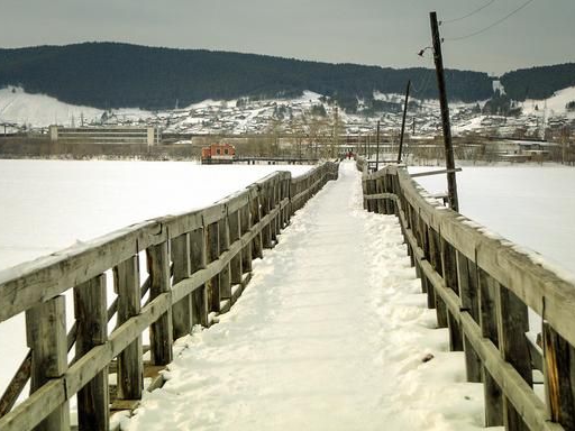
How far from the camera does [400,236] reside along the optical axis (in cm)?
1217

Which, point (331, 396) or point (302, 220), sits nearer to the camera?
point (331, 396)

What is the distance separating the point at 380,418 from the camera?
3924mm

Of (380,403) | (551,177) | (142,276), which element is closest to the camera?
(380,403)

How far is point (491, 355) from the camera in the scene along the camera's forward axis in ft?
10.6

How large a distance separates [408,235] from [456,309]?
4.35 meters

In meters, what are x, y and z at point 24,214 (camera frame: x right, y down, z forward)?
(-9.83, -0.02, 23.84)

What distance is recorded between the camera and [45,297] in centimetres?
285

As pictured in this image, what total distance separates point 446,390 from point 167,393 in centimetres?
187

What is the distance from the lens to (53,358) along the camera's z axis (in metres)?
2.94

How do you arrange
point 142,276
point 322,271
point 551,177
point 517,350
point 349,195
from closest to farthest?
point 517,350 < point 322,271 < point 142,276 < point 349,195 < point 551,177

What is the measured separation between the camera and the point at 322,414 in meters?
4.03

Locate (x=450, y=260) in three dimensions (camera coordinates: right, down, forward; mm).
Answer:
(1292, 360, 5026)

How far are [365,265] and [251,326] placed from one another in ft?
11.4

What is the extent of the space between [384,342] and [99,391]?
8.81ft

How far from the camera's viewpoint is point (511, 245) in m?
3.04

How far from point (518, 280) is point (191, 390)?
261 cm

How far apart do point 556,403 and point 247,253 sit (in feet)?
21.2

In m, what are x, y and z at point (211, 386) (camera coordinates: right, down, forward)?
(-0.54, 1.21, 4.50)

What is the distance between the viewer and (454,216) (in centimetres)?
460

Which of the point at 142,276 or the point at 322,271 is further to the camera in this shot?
the point at 142,276

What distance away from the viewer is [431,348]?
16.7 ft

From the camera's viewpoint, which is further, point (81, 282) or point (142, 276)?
point (142, 276)
